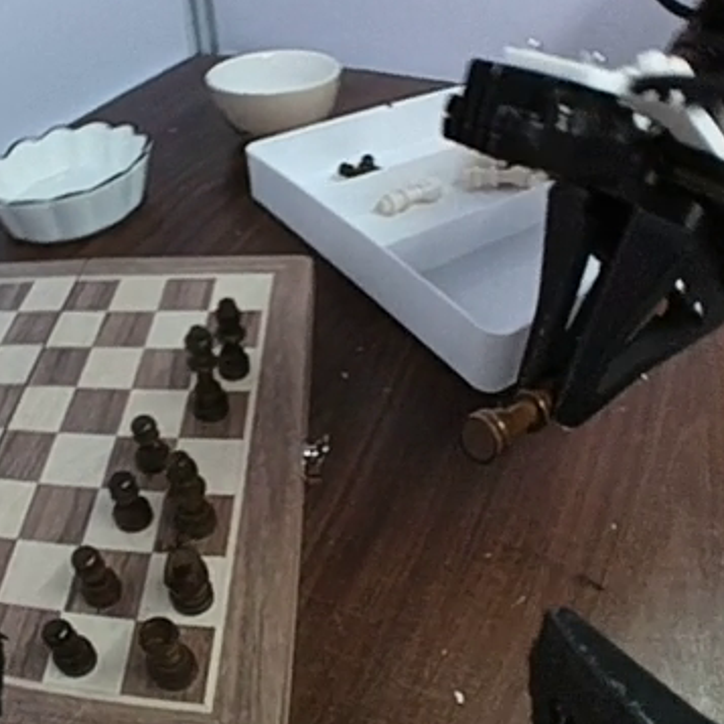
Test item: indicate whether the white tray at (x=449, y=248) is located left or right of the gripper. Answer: Right
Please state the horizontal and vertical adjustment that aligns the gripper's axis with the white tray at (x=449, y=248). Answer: Right 4.5 in, down 2.3 in
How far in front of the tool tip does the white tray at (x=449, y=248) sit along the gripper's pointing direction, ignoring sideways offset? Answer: 13.3 in
